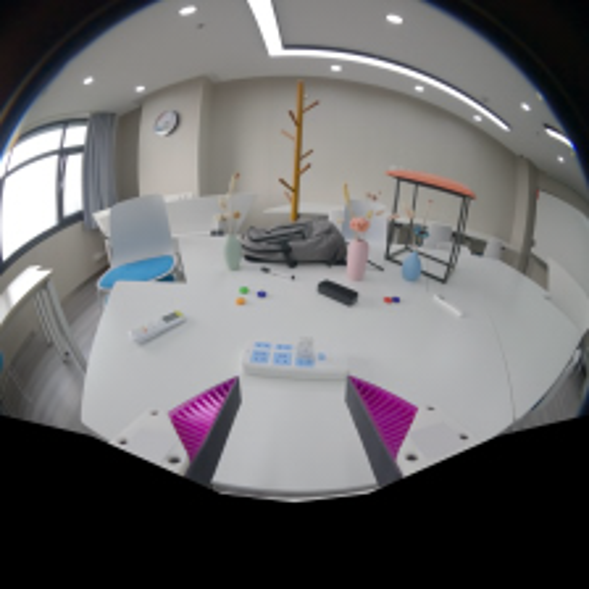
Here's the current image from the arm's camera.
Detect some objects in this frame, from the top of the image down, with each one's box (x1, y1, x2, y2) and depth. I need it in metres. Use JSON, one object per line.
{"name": "wooden coat rack", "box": [279, 82, 318, 221], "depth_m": 1.402}
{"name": "round wall clock", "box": [153, 110, 179, 137], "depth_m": 1.850}
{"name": "blue white chair", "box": [97, 195, 176, 294], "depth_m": 1.136}
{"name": "blue white chair", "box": [342, 200, 387, 247], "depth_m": 1.844}
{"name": "gray backpack", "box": [242, 221, 347, 268], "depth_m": 0.954}
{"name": "blue white chair", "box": [423, 221, 452, 250], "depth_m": 2.293}
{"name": "green vase", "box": [224, 234, 242, 271], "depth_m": 0.863}
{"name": "pink vase", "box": [347, 239, 368, 281], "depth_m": 0.822}
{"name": "blue vase", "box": [402, 252, 421, 281], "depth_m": 0.872}
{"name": "white remote control", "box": [129, 310, 187, 344], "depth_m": 0.486}
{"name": "white power strip", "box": [242, 337, 347, 379], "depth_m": 0.451}

